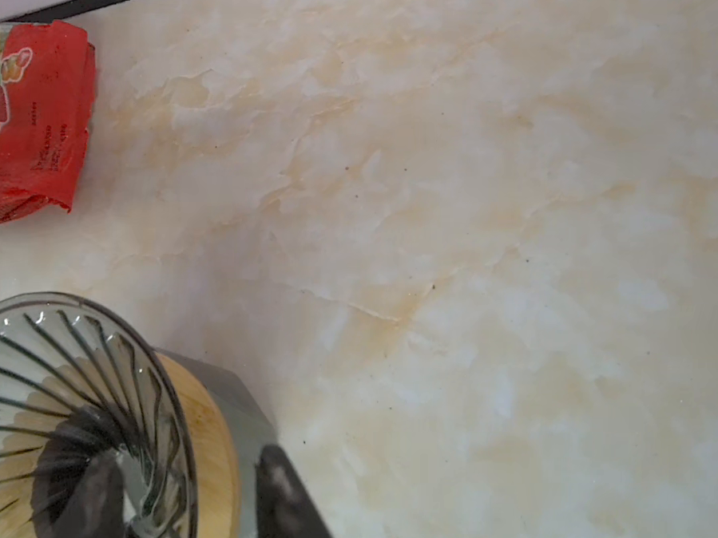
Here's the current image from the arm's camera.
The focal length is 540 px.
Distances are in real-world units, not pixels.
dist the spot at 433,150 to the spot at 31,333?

About 251 mm, straight-line.

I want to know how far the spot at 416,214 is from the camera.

334 mm or so.

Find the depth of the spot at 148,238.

334 mm or so.

